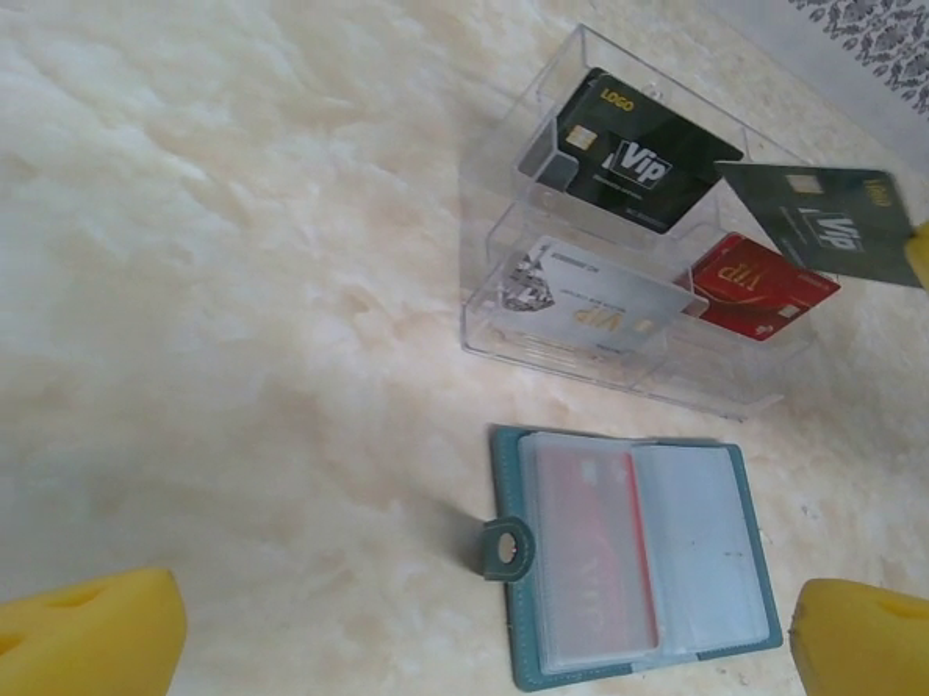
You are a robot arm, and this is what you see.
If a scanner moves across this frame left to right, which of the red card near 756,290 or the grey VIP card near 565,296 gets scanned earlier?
the grey VIP card
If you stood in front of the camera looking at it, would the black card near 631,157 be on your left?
yes
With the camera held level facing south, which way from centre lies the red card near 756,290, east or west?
west
